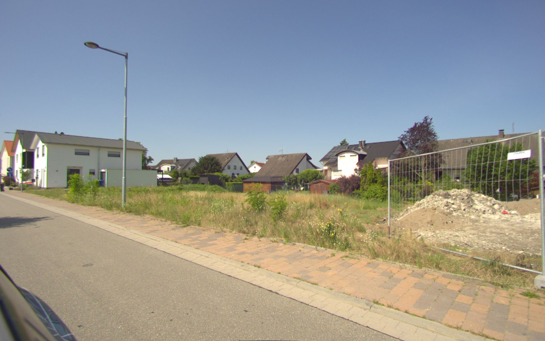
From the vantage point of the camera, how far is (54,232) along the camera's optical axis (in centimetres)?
746

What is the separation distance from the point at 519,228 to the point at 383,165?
4753 centimetres

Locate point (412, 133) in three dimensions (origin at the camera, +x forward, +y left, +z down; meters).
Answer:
(31.42, -15.98, -3.82)

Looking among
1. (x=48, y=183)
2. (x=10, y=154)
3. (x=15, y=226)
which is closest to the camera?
(x=15, y=226)

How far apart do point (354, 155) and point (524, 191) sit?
28268 mm

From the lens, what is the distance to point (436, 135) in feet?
97.6

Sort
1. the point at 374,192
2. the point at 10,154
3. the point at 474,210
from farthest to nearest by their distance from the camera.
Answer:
the point at 10,154 > the point at 374,192 > the point at 474,210

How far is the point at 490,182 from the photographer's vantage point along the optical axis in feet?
84.2

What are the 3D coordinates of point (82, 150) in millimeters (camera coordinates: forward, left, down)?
(38386, 25177, -2532)

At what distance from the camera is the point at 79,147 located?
3811cm

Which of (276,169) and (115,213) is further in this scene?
(276,169)

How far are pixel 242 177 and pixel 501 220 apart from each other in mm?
68607

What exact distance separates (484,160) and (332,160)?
36.4 meters

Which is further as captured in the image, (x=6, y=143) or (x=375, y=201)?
(x=6, y=143)

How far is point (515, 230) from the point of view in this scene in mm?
8287

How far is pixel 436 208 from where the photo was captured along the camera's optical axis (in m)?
10.4

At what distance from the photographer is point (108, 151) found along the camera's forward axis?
40.8 meters

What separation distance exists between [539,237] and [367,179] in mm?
26434

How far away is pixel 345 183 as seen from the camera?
35844 millimetres

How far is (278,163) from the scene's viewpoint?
74.7m

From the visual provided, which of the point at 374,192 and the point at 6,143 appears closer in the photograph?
the point at 374,192

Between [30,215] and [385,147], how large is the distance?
56638 mm

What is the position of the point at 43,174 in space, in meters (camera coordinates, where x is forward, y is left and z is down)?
(36.77, 29.22, 0.59)
